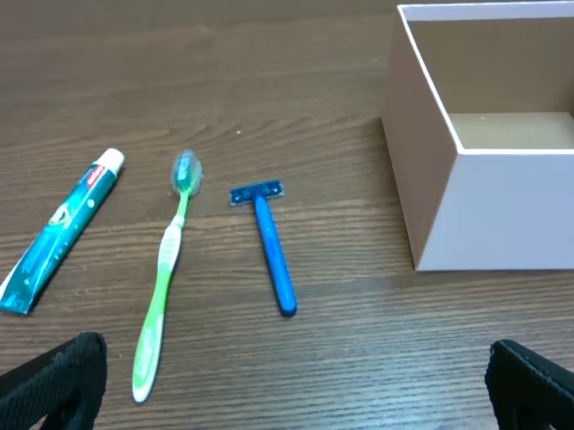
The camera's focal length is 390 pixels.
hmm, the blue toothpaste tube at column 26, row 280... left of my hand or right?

left

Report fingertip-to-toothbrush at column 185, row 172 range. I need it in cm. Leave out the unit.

23.8

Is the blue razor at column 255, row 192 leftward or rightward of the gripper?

left

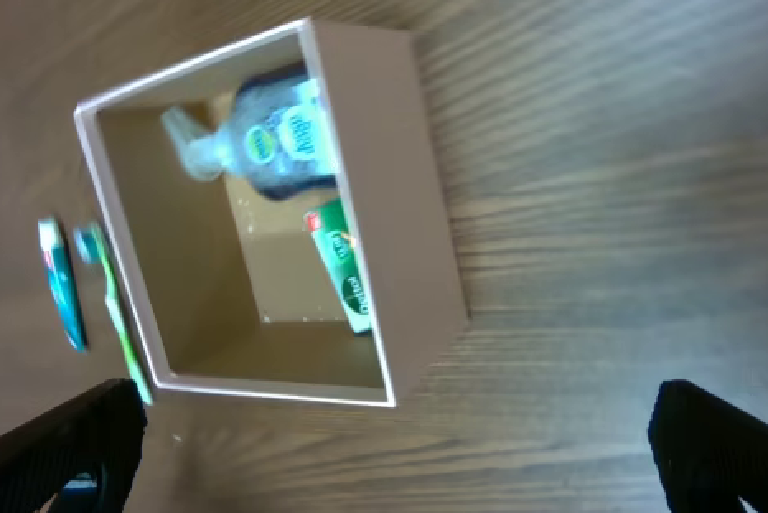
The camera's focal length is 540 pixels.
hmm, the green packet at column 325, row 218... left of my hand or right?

left

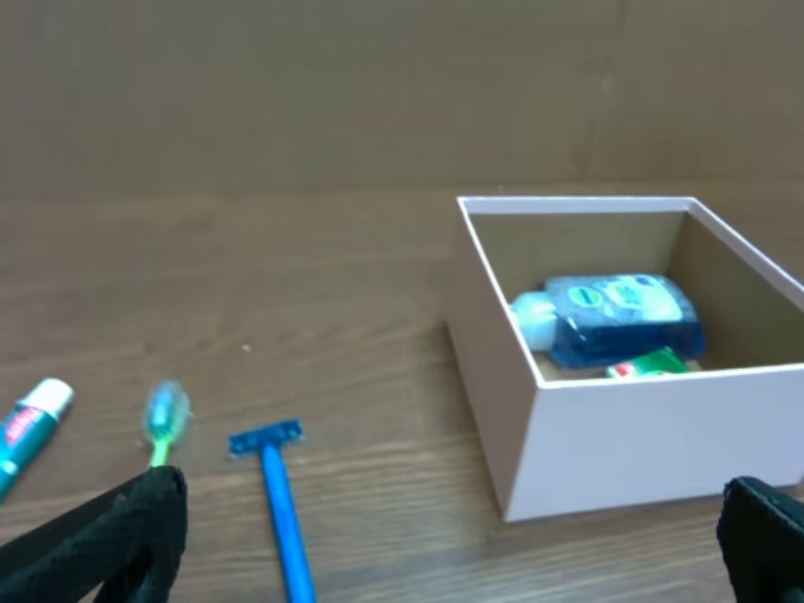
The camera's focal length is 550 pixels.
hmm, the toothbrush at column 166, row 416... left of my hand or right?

left

